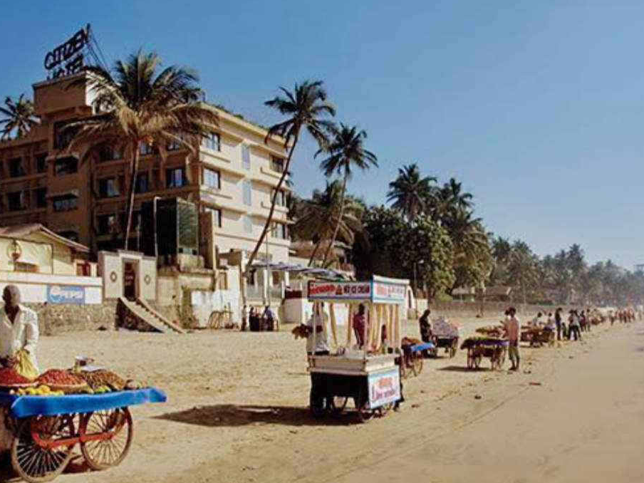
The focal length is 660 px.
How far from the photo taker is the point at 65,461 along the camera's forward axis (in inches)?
295

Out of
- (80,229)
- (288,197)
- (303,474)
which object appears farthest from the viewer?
(288,197)

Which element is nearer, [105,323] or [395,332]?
[395,332]

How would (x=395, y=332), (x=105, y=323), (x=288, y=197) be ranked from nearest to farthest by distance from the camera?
(x=395, y=332), (x=105, y=323), (x=288, y=197)

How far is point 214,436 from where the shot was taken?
10.2 metres

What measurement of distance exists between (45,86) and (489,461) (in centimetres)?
4698

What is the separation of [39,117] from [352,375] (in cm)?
4590

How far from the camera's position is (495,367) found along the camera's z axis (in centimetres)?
2081

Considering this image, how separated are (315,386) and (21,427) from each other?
5647mm

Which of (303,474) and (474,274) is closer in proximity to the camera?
(303,474)

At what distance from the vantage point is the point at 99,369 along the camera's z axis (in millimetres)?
8291

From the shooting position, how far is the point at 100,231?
46.6 m

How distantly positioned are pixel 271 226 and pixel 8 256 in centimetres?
2438

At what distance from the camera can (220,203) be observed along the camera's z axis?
45497mm

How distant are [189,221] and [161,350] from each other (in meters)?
18.9

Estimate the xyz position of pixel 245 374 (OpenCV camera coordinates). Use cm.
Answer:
(-203, 351, 1752)

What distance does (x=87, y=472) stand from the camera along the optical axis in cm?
776

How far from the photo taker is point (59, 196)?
47.8 meters

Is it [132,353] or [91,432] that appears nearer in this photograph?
[91,432]

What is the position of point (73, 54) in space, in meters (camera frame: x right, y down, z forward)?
(-18.48, -13.88, 49.33)

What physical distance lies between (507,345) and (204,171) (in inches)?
1126

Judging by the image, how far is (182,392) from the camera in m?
14.2

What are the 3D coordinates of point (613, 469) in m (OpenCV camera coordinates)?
(3.89, 3.03, 8.79)
